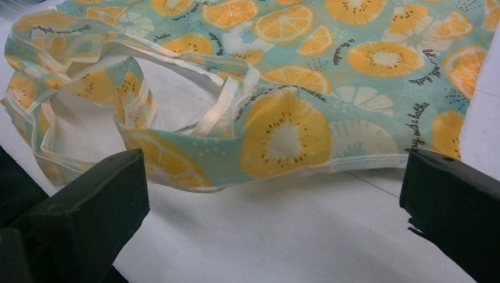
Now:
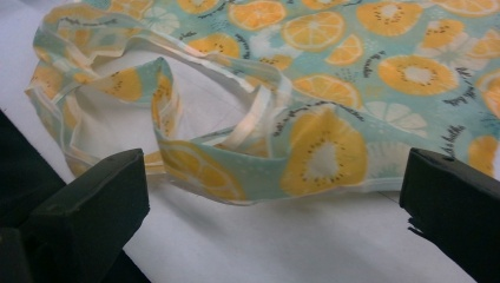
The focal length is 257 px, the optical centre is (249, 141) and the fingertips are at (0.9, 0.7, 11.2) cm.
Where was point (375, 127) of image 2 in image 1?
[338, 108]
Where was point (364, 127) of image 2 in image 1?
[327, 108]
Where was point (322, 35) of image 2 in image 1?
[292, 28]
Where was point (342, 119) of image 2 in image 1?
[304, 101]
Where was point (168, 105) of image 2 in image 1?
[136, 101]
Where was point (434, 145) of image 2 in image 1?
[399, 122]
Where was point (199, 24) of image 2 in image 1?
[173, 26]
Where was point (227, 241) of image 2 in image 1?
[200, 232]
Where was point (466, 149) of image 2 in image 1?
[431, 124]
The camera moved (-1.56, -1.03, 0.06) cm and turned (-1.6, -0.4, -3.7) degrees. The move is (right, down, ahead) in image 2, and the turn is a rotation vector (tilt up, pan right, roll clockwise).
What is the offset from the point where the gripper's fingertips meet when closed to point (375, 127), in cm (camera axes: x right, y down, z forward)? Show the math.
In image 1: (338, 108)
Lens distortion: small
Corrected for the turn = (338, 108) rotated by (1.6, 0.4, 3.7) degrees = (343, 107)
Parallax in x = 343 - 375 = -32 px
Pixels from centre = 343 - 249 = 94 px
Depth = (focal length × move right - pixels from centre × move ahead) / parallax = (257 × (-1.56) - 94 × 0.06) / (-32) = (-400.92 - 5.64) / (-32) = -406.56 / (-32) = 12.7 cm
Right of the camera = (x - centre x) × depth / focal length = (375 - 249) × 12.7 / 257 = 6.2 cm
Down from the camera = (y - centre y) × depth / focal length = (127 - 141) × 12.7 / 257 = -0.7 cm
Offset = (right, down, depth) - fingertips = (6.2, -0.7, 12.7) - (0.9, 0.7, 11.2) = (5.3, -1.4, 1.5) cm
Between the fingers? no
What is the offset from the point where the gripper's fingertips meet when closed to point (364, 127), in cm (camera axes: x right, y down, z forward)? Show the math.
In image 1: (327, 108)
Lens distortion: small
Corrected for the turn = (327, 108) rotated by (1.6, 0.4, 3.7) degrees = (331, 106)
Parallax in x = 331 - 364 = -33 px
Pixels from centre = 331 - 249 = 82 px
Depth = (focal length × move right - pixels from centre × move ahead) / parallax = (257 × (-1.56) - 82 × 0.06) / (-33) = (-400.92 - 4.92) / (-33) = -405.84 / (-33) = 12.3 cm
Right of the camera = (x - centre x) × depth / focal length = (364 - 249) × 12.3 / 257 = 5.5 cm
Down from the camera = (y - centre y) × depth / focal length = (127 - 141) × 12.3 / 257 = -0.7 cm
Offset = (right, down, depth) - fingertips = (5.5, -0.7, 12.3) - (0.9, 0.7, 11.2) = (4.6, -1.4, 1.1) cm
Between the fingers? maybe
